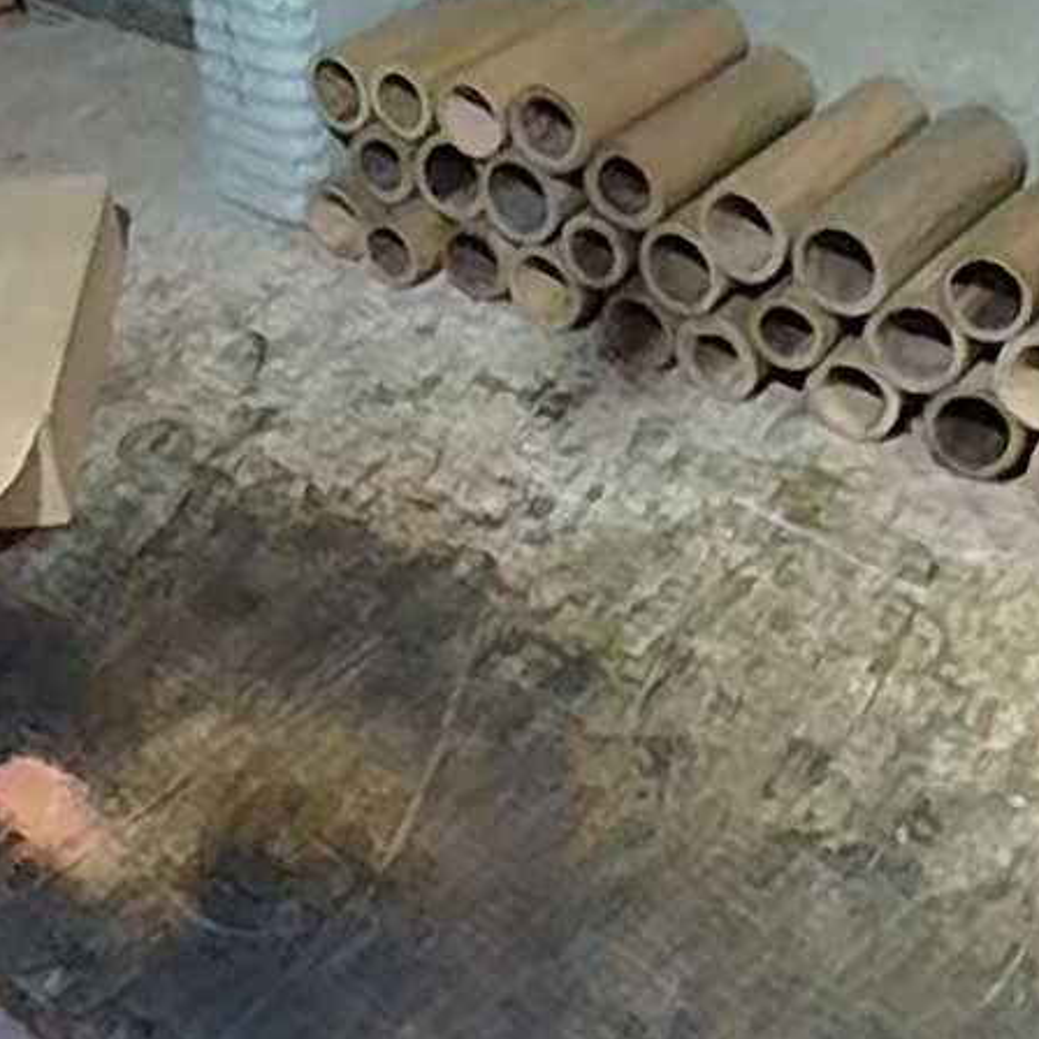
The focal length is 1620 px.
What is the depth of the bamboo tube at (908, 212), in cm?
91.5
